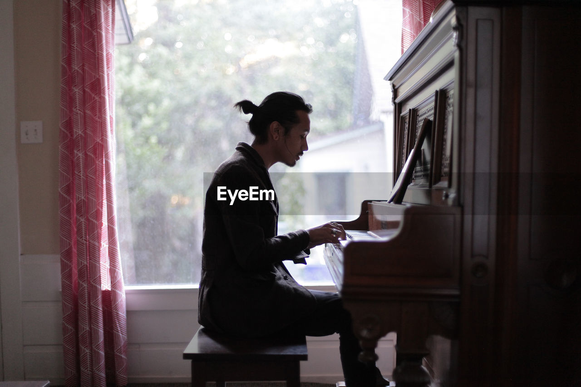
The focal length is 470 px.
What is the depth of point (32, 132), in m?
2.447
